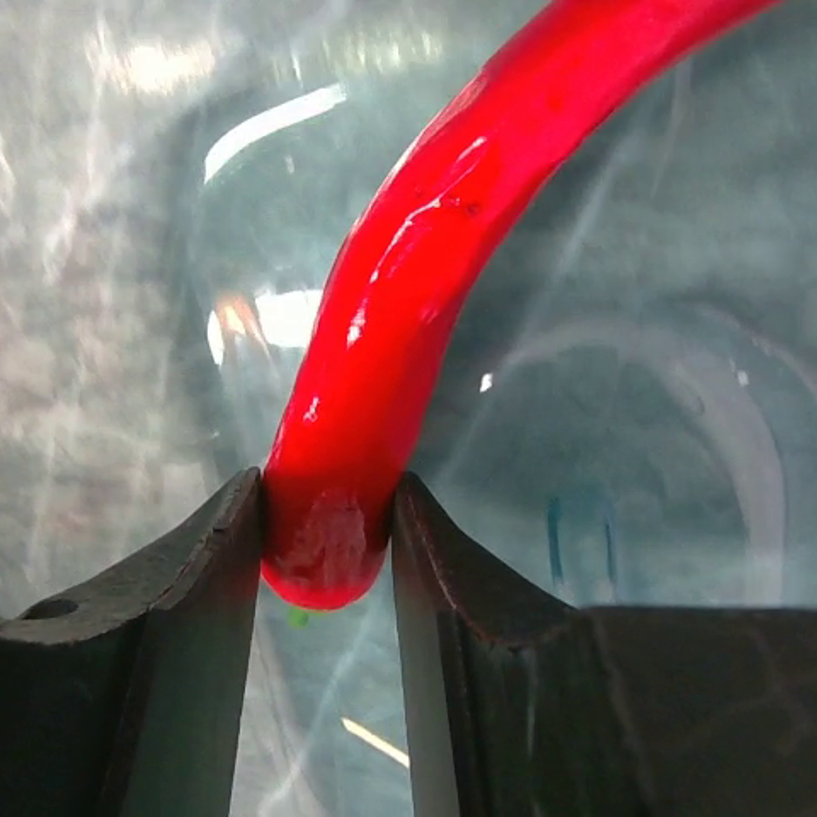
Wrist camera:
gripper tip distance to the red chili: 63mm.
